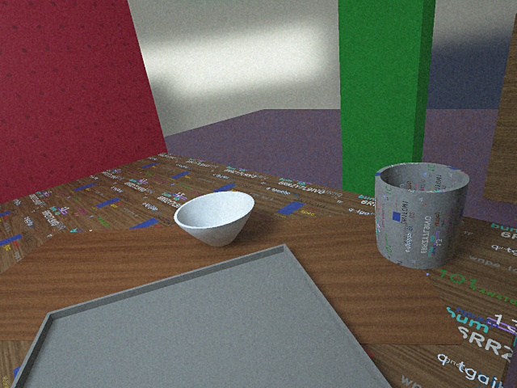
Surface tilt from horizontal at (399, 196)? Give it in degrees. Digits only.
90
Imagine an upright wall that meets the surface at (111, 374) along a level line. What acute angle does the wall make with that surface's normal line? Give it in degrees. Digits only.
0
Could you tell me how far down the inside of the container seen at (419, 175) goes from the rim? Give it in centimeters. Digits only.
8.1
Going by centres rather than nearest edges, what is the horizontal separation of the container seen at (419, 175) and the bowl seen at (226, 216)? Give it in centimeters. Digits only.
23.0
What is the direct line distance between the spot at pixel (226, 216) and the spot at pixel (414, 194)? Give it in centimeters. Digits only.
23.9
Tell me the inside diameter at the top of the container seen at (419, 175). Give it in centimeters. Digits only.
7.1
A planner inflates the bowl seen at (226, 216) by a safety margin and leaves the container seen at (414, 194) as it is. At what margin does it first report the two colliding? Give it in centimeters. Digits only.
13.9
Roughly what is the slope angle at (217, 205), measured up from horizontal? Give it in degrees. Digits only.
56
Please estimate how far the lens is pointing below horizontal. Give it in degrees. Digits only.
23
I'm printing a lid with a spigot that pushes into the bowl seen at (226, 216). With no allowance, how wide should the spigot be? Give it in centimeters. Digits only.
9.5
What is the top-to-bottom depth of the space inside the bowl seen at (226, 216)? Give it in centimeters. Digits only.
4.5
